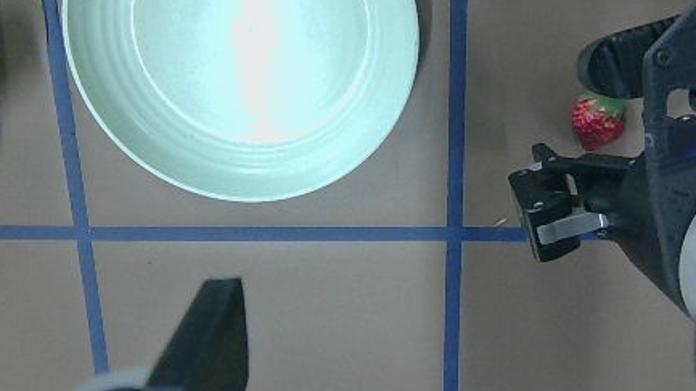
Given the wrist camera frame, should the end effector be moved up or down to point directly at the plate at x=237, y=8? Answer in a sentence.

Shift up, then it points at the plate at x=237, y=8.

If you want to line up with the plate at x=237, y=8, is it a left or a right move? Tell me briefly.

Left, I think.

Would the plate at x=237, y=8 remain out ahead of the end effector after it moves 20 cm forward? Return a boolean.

true

